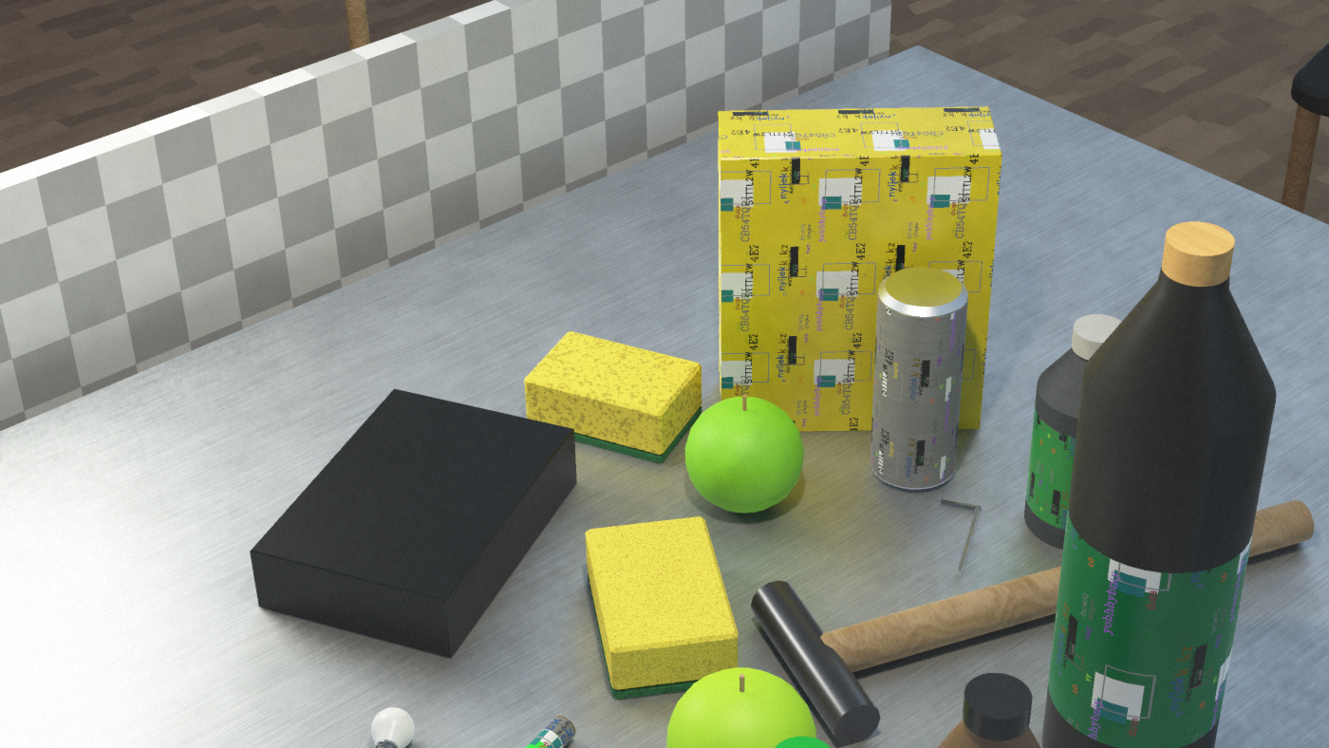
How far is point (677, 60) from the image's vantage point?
66.77 inches

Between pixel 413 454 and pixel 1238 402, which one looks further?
pixel 413 454

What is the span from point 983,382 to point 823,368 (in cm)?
13.3

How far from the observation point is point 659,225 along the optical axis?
1.569 m

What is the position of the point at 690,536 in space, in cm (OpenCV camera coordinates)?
(1.5, 9.3, 120.3)

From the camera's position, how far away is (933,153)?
1237 millimetres

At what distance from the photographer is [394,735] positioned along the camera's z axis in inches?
43.28

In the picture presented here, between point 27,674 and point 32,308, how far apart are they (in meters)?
0.315

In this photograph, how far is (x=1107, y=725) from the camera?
104.6 cm

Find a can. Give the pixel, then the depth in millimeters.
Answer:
(918, 377), 1242 millimeters

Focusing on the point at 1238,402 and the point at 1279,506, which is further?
the point at 1279,506

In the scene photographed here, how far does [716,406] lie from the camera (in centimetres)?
126.5

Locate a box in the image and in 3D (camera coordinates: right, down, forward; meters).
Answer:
[838,243], at (0.105, -0.079, 1.268)

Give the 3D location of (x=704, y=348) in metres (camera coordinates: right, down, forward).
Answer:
(0.027, -0.017, 1.430)

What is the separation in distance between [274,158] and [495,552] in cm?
41.1

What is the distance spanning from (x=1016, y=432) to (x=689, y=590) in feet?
0.951

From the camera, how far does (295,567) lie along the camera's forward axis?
46.54 inches

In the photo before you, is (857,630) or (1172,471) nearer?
(1172,471)

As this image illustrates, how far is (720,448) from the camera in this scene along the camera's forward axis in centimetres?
124.1
